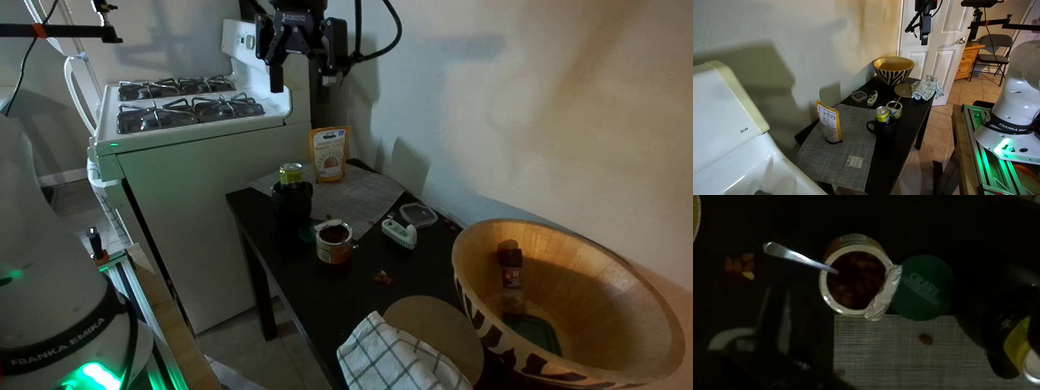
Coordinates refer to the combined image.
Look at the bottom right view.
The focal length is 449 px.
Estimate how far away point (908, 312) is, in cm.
57.3
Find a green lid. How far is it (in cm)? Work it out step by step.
Pixel: (921, 286)
Edges: (917, 320), (934, 256)
Span in the image = sqrt((934 - 917)**2 + (320 - 256)**2) = 66 px
True span ~ 8.6 cm
Depth = focal length * true span / span in the image = 449 * 8.6 / 66 = 58.5 cm
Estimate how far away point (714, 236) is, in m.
0.551
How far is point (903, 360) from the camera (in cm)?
59.6
